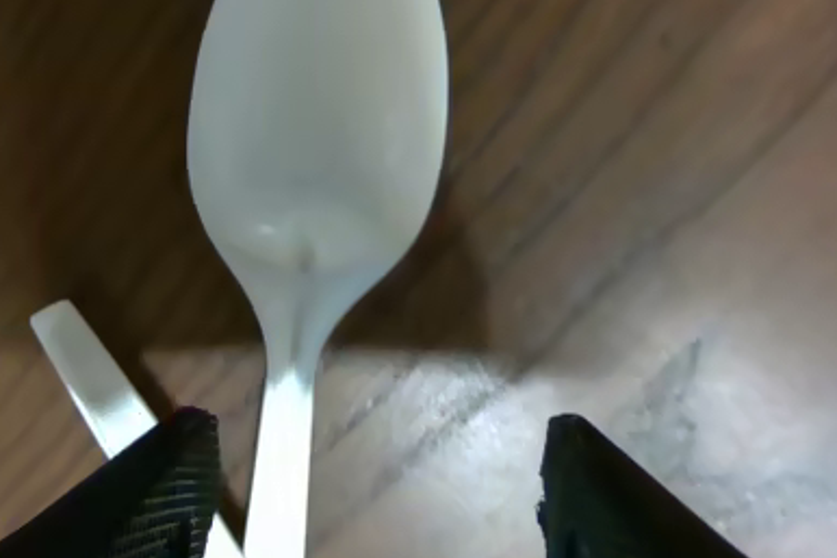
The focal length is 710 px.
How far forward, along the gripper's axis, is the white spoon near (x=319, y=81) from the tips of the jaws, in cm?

3.0 centimetres

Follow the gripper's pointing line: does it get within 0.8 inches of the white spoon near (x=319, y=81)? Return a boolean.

false

